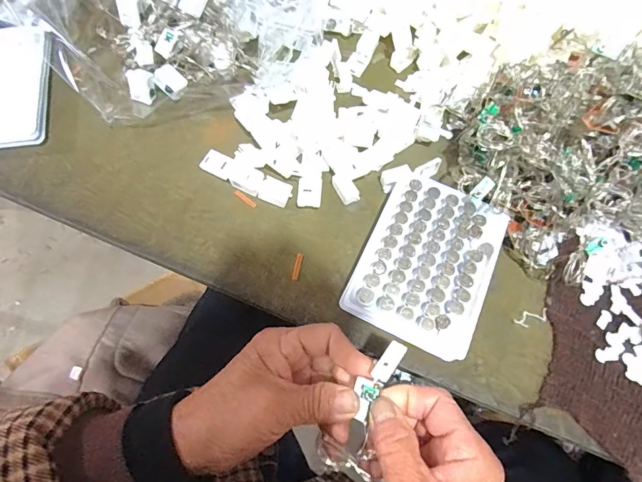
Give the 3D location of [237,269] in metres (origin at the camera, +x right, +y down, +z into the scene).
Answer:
(-0.066, 0.023, 0.312)

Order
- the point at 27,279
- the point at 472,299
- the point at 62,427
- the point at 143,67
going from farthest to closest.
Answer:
the point at 27,279 > the point at 143,67 > the point at 472,299 > the point at 62,427

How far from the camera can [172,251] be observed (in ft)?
1.032

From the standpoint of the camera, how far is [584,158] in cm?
31.3

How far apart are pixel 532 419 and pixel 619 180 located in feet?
0.649

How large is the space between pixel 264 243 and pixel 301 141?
0.319 ft

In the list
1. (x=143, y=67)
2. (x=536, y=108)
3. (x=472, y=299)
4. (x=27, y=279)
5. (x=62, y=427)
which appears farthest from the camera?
(x=27, y=279)

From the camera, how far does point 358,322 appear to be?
0.988 feet

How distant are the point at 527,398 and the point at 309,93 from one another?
0.308 meters

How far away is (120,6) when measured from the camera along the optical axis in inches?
14.34

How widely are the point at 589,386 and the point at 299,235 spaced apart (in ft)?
0.811

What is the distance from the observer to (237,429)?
22.5cm

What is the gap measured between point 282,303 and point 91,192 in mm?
185

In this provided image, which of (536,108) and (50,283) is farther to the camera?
(50,283)

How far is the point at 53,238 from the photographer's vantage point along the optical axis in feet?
3.340

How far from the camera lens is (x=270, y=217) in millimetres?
334

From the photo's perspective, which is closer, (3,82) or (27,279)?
(3,82)

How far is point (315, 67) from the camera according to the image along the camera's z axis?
0.378 metres

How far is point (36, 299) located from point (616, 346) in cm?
115.6

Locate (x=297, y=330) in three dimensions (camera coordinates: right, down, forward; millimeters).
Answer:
(-15, 59, 260)

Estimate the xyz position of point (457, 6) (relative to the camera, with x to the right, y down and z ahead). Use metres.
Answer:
(0.137, -0.235, 0.395)

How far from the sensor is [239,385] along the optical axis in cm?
24.0
